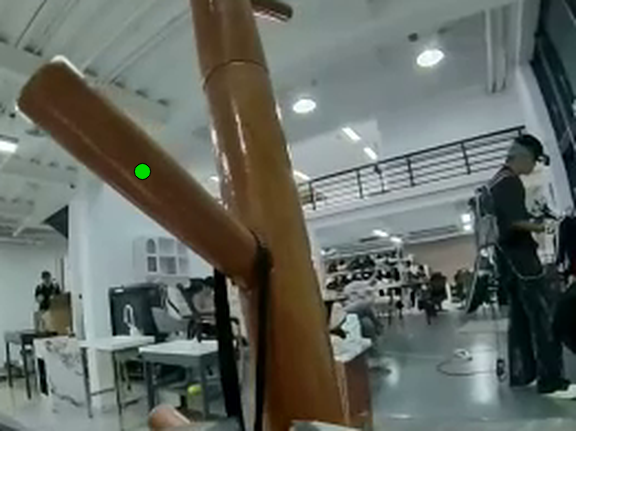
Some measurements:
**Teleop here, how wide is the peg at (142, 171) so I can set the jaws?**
18mm

